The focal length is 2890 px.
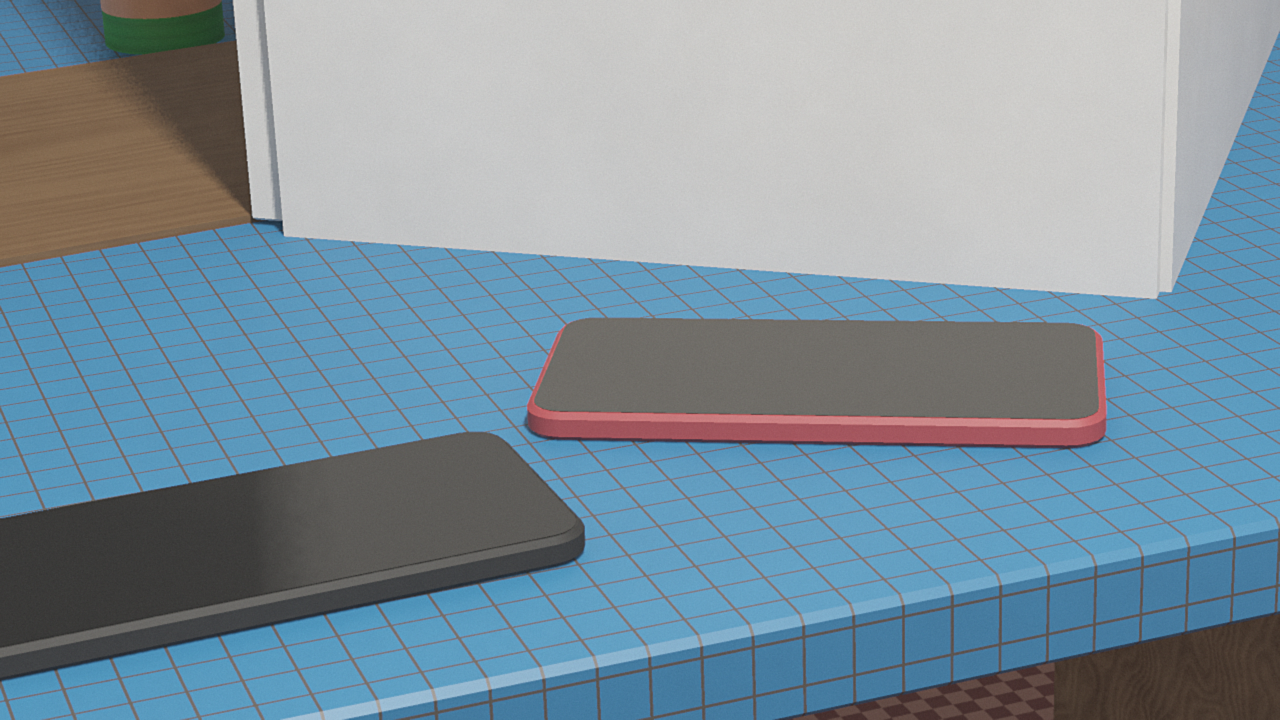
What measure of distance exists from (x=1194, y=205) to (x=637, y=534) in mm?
272

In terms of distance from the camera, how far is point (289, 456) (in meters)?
0.78

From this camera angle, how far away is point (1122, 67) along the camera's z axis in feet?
2.77

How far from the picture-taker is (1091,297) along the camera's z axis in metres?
0.87

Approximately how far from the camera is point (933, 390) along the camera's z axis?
0.78 m

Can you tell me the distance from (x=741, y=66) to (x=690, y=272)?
6.8cm

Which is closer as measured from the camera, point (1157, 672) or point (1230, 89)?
point (1230, 89)

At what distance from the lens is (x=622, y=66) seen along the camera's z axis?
35.11 inches

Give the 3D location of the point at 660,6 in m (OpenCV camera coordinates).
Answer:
(0.006, -0.108, 0.881)

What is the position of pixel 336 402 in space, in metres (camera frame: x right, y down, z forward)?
(-0.085, 0.012, 0.813)

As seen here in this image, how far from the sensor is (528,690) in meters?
0.66

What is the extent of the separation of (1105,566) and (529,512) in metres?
0.14

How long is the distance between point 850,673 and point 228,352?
25.0 centimetres

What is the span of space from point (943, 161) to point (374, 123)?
18.5cm

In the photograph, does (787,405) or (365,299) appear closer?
(787,405)

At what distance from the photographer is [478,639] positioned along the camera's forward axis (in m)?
0.67

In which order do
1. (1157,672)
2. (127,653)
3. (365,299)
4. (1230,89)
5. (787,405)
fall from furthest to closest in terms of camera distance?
(1157,672) > (1230,89) > (365,299) > (787,405) > (127,653)

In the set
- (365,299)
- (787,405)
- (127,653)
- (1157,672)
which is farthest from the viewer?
(1157,672)

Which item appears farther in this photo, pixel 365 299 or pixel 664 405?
pixel 365 299

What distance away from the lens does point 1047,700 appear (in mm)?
2446

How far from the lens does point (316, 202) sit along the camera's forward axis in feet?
3.09

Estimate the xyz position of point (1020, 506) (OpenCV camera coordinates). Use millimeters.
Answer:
(96, 37, 731)

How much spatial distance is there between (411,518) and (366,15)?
246mm
